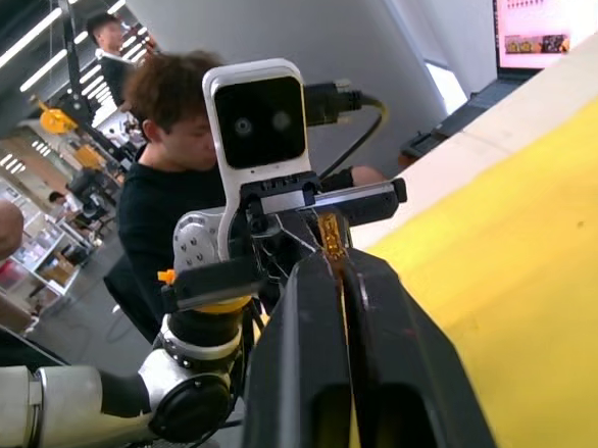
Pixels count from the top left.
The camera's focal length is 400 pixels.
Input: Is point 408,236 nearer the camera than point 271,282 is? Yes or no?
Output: no
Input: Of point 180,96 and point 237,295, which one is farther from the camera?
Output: point 180,96
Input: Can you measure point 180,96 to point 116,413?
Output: ~65.3 centimetres
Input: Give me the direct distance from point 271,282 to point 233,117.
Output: ~8.0 centimetres
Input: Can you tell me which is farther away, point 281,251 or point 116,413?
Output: point 116,413
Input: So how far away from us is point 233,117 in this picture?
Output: ~19.0 centimetres
